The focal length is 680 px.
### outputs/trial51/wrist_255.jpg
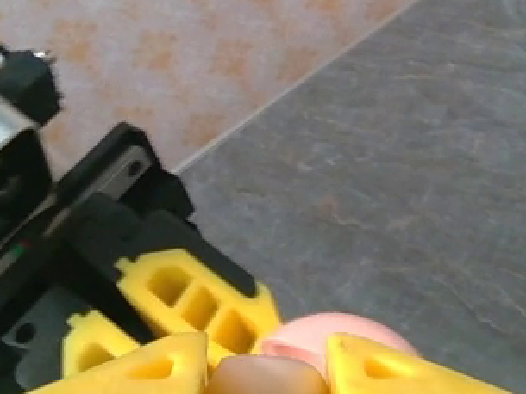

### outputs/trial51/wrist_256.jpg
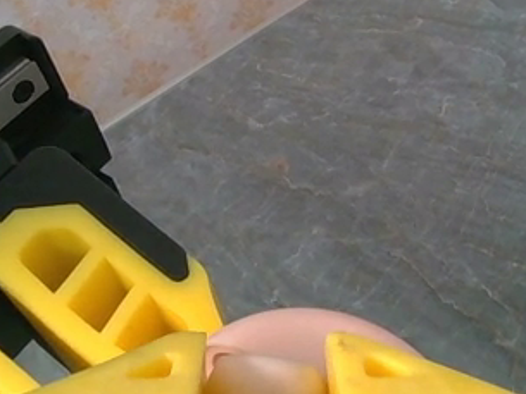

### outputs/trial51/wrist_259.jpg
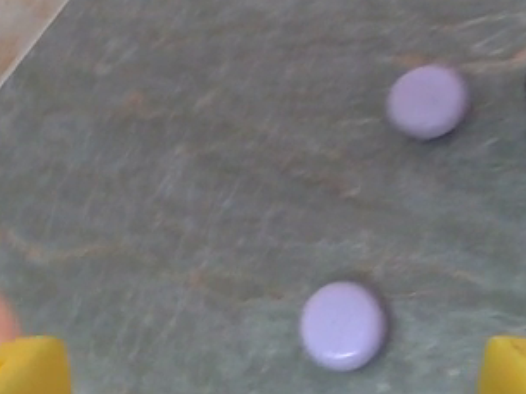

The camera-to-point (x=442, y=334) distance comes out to 380mm.
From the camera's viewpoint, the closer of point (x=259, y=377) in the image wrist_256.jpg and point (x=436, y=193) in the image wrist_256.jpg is point (x=259, y=377) in the image wrist_256.jpg.
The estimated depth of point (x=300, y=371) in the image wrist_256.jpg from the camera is 88mm.
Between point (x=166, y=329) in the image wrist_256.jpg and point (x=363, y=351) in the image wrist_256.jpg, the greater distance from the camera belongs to point (x=166, y=329) in the image wrist_256.jpg.
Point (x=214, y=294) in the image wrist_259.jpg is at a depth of 457mm.
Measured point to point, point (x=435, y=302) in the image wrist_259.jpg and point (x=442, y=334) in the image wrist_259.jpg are 18mm apart.
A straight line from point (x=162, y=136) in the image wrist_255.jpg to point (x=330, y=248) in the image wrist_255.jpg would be 308mm long.
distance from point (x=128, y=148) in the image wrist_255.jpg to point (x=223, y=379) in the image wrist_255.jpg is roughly 152mm
